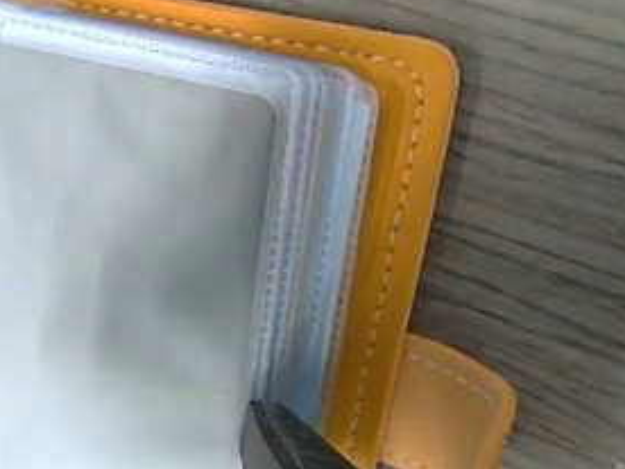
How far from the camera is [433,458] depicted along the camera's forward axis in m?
0.147

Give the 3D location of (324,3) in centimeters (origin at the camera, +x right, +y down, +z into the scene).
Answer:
(0.1, -3.1, 13.6)

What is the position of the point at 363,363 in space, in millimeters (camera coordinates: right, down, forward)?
(7, 19, 145)

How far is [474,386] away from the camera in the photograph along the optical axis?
0.141 m

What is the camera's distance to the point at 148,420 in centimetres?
15.6

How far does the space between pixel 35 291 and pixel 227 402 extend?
0.038 meters

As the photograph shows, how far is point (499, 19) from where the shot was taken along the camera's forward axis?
128 mm

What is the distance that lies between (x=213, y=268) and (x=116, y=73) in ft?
0.103

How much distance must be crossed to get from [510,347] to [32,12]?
3.33 inches

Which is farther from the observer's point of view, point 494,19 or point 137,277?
point 137,277

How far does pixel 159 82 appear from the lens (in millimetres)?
137

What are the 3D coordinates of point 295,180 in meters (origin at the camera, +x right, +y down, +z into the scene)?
(-0.003, -0.007, 0.135)

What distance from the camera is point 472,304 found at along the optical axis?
140 mm

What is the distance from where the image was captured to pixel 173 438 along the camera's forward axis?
0.155m

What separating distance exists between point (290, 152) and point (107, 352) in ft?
0.155

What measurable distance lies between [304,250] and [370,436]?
3.1 centimetres

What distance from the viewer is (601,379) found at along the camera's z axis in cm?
13.6

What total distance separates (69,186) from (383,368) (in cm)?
5.5

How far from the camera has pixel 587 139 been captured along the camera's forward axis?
0.128 metres
